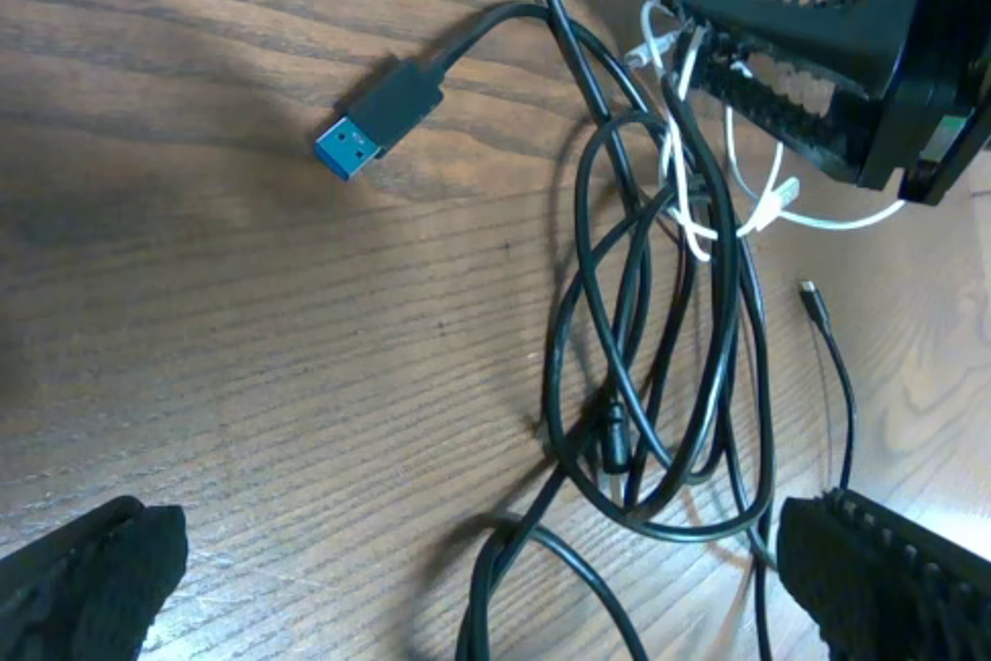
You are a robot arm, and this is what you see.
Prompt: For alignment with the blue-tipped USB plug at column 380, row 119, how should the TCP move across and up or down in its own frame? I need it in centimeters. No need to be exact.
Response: 3 to the left, 4 up

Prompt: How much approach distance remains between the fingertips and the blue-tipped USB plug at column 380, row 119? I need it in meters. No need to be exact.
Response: 0.11

